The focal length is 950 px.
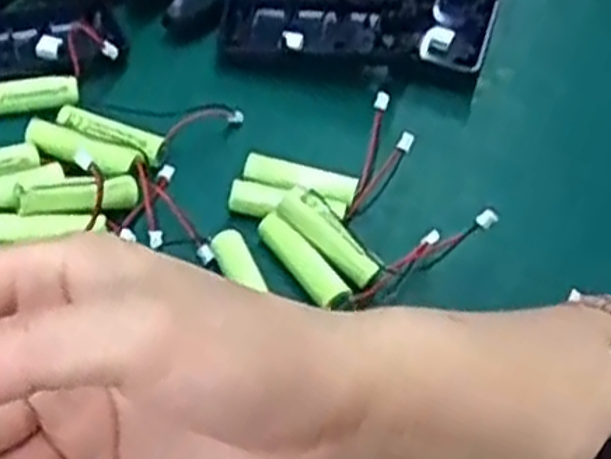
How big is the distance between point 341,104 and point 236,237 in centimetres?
11.4

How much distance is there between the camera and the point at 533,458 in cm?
28.2

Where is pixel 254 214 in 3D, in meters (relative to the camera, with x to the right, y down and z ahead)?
(-0.022, -0.006, 0.412)

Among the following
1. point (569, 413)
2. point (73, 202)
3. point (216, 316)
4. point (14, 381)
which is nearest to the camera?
point (14, 381)

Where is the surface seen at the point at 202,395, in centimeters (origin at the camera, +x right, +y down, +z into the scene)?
(-2.5, 4.1, 23.2)

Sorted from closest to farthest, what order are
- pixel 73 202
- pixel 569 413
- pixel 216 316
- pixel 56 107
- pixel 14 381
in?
pixel 14 381 < pixel 216 316 < pixel 569 413 < pixel 73 202 < pixel 56 107

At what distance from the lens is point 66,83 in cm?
44.8

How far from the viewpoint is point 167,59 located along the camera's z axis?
1.610 feet

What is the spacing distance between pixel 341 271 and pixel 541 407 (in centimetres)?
13.7

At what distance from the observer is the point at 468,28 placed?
51.1cm

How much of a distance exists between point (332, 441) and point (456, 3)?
13.26 inches

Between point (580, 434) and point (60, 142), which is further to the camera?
point (60, 142)

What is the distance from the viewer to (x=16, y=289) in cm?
24.8

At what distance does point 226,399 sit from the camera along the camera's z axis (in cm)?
23.5

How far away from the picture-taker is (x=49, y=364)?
0.218 metres

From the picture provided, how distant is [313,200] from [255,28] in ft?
0.487

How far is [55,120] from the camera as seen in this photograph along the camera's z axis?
17.36 inches

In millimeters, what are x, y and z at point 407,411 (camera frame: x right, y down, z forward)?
(29, 51, 265)

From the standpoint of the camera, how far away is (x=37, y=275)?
0.249 metres

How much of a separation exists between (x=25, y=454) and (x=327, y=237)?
169 mm

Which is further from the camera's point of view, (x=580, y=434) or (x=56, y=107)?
(x=56, y=107)

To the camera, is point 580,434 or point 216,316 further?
point 580,434

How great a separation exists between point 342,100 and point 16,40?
0.169m
